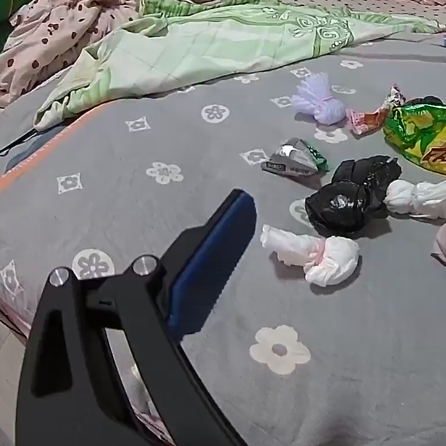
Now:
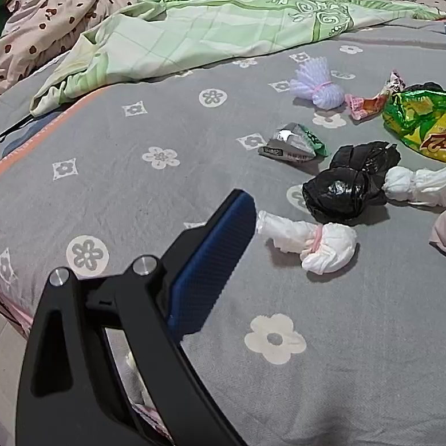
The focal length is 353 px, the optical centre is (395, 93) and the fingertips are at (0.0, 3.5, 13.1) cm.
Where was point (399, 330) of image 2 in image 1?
[403, 341]
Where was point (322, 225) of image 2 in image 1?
[325, 239]
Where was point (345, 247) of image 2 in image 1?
[348, 259]
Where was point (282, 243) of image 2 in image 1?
[286, 256]
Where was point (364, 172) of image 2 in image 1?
[366, 186]
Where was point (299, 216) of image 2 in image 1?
[302, 230]
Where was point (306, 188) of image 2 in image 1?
[308, 202]
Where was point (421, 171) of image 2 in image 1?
[422, 184]
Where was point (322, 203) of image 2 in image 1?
[325, 217]
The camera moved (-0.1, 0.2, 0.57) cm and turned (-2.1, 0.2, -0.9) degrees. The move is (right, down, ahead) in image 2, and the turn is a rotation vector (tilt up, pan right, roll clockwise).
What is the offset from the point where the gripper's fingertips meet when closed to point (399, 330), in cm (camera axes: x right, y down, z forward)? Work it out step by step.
In image 1: (403, 341)
Lens distortion: too large to triangulate
Estimated depth: about 22.3 cm
Right of the camera: about 0.3 cm
Down from the camera: about 18.0 cm
From the fingertips = (right, down, depth) - fingertips = (0.3, 18.0, 22.3) - (0.0, 3.5, 13.1) = (0.3, 14.5, 9.2) cm
Would the fingertips close on that exact spot? no
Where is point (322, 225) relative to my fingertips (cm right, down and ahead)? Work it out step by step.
In image 1: (325, 239)
Lens distortion: too large to triangulate
Estimated depth: about 27.5 cm
Right of the camera: about -6.1 cm
Down from the camera: about 11.1 cm
From the fingertips = (right, down, depth) - fingertips = (-6.1, 11.1, 27.5) - (0.0, 3.5, 13.1) = (-6.1, 7.6, 14.4) cm
Would the fingertips close on that exact spot? no
